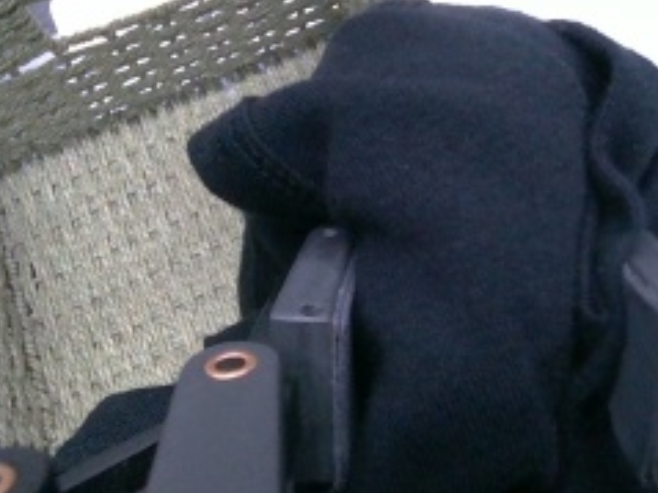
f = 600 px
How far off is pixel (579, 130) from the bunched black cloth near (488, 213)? roughly 2 cm
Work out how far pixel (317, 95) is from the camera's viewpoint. roughly 10 cm
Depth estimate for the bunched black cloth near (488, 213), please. roughly 8 cm
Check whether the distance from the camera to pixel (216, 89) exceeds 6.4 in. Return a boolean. true
